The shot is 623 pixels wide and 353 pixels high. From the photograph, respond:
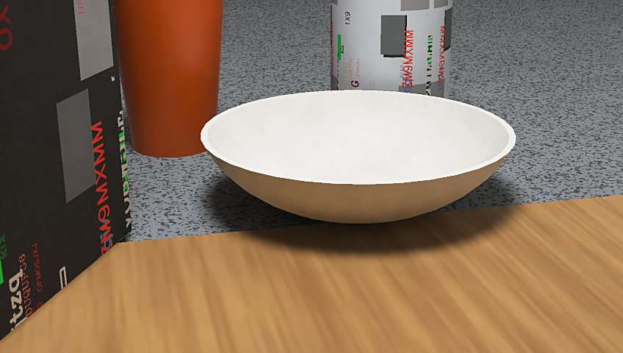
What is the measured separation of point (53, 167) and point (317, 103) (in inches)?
7.36

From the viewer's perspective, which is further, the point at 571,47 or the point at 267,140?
the point at 571,47

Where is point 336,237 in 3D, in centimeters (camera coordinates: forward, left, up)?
(39.9, -1.1, -2.6)

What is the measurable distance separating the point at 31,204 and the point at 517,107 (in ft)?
1.183

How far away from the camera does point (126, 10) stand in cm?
47.7

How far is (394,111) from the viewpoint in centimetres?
49.2

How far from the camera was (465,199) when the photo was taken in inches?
17.55

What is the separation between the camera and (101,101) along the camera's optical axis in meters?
0.368

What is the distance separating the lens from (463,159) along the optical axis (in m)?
0.452

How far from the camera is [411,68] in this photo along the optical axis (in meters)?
0.503

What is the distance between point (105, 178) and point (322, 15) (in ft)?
1.853

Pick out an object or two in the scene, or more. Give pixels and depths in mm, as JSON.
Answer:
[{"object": "bowl", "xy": [358, 152], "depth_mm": 483}]

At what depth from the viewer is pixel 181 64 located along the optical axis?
1.596ft

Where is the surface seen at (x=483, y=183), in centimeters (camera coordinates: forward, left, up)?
(46.6, -8.7, -0.4)

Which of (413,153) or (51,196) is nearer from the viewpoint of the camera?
(51,196)

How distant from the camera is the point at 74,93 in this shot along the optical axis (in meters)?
0.348

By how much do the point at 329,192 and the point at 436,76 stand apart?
0.549ft

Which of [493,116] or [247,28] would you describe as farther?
[247,28]
